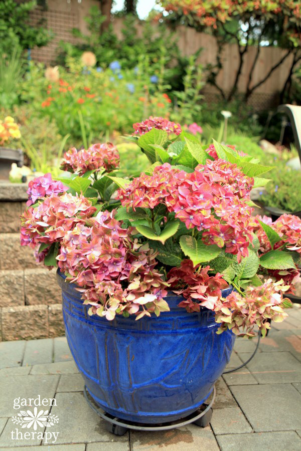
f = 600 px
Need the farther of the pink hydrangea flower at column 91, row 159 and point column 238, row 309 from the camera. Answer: The pink hydrangea flower at column 91, row 159.
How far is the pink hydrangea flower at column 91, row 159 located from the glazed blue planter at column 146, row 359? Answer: Looks like 1.7 ft.
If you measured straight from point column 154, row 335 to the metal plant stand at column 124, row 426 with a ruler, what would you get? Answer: approx 0.9 ft
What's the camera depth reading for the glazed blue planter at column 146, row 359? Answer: Maybe 4.4 ft.
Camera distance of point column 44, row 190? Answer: Close to 4.8 ft.
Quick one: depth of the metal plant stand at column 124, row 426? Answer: About 4.7 ft.
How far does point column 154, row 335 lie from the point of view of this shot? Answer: Approximately 4.3 ft.
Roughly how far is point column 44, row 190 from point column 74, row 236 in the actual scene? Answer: Best guess: 0.7 ft.
